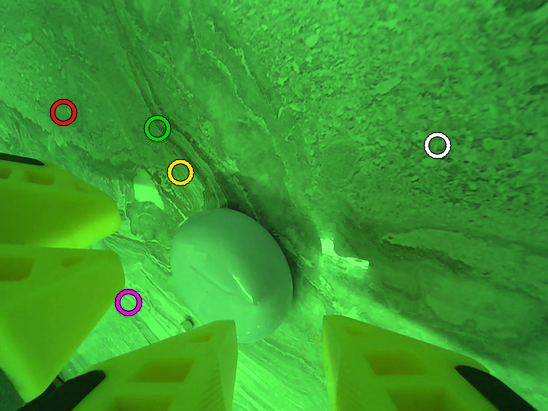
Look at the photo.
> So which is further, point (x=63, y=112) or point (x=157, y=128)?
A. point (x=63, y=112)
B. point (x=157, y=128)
A.
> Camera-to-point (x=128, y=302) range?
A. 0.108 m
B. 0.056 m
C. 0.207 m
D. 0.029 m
C.
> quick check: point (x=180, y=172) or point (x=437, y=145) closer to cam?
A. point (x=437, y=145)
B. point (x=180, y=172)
A.
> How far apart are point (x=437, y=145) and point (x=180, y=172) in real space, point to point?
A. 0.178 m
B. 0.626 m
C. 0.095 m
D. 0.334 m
C.
